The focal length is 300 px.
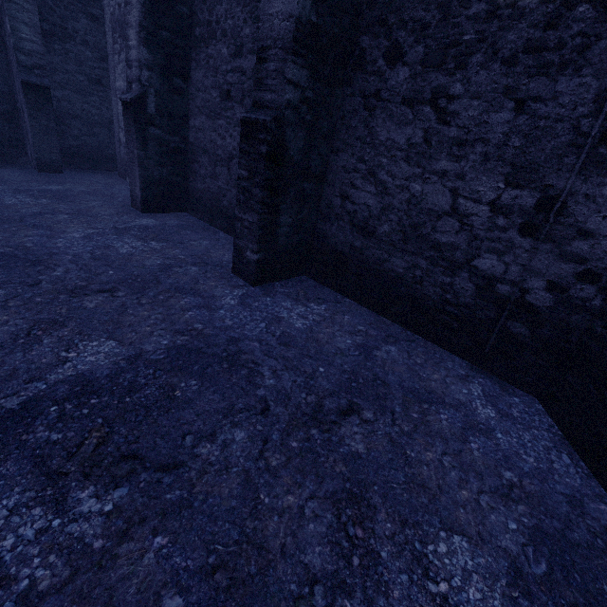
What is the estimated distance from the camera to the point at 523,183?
3.20m

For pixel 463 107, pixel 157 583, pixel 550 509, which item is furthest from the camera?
pixel 463 107

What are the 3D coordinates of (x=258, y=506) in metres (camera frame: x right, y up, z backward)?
(-0.29, -1.30, -1.94)

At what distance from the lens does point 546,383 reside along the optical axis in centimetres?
345

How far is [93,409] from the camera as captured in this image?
2.34 metres

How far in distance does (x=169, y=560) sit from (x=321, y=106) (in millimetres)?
4912

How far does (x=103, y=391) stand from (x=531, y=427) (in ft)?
13.3

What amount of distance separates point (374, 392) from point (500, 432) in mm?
1245

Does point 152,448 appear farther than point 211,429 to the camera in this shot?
No

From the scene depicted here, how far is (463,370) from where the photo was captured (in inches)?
149

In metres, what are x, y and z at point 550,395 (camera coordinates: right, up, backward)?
(2.73, -1.01, -3.35)

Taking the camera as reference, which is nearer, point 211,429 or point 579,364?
point 211,429

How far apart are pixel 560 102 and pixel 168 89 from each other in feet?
22.8

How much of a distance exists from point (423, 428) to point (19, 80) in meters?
12.2

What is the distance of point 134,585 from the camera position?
1514 mm

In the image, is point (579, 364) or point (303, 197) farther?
point (303, 197)

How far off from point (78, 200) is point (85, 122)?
4949 millimetres

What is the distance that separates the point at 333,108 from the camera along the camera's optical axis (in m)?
4.36

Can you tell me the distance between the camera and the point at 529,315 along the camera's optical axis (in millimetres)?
3412

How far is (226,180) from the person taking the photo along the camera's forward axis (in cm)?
655

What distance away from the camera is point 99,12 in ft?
30.0

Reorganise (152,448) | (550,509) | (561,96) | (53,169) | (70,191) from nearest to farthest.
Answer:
(152,448), (550,509), (561,96), (70,191), (53,169)

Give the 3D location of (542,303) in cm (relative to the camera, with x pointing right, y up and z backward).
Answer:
(260, -1, -331)
